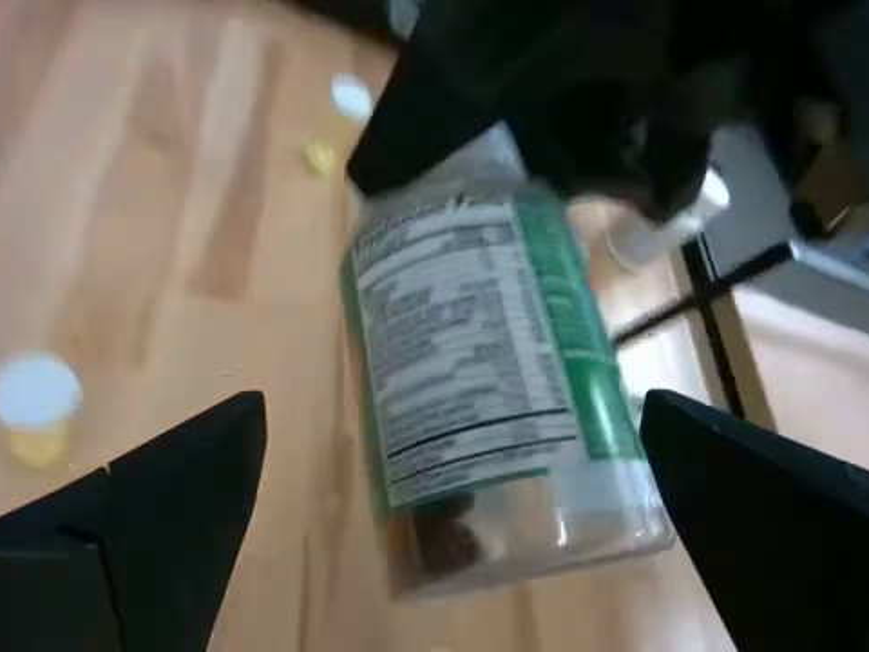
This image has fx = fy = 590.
### The gripper tips — how far from the small yellow vial located at (37, 390) in millimetres?
About 168 millimetres from the small yellow vial located at (37, 390).

